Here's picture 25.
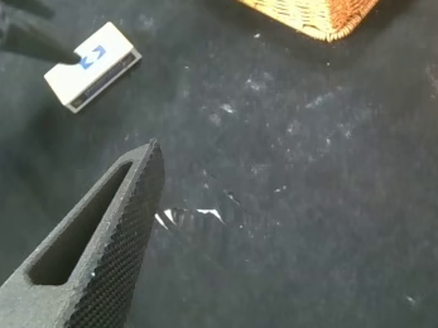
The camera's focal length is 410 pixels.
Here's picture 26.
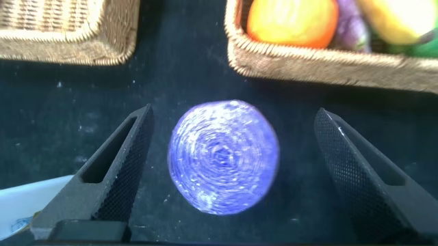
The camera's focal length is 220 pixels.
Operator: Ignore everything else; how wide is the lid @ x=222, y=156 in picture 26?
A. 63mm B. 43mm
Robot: A
